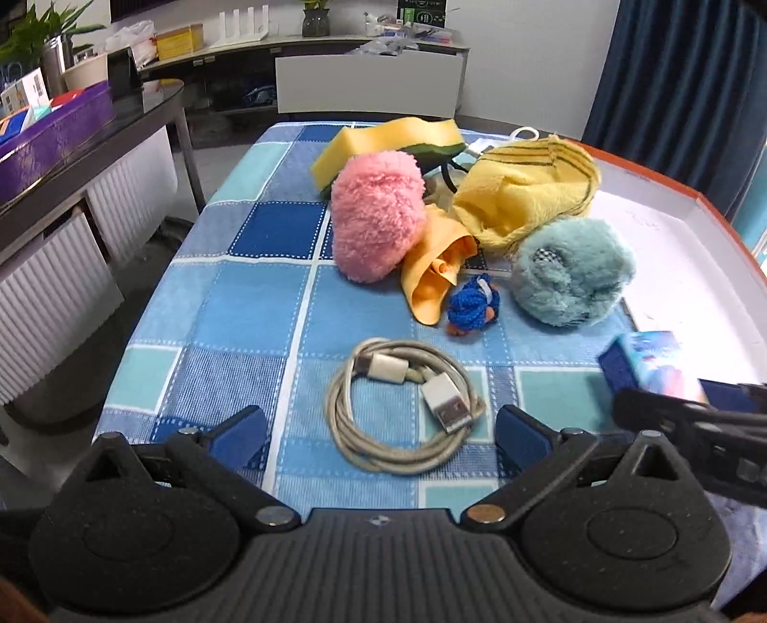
Panning which way, right or left, would be a mistake if you want the checked blue cloth near (251, 317) centred in the shot? Format: JSON
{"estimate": "right"}
To lose sight of the striped yellow terry cloth near (523, 184) as quickly as possible by panning, which way should the camera go, right or left? Format: JSON
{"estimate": "left"}
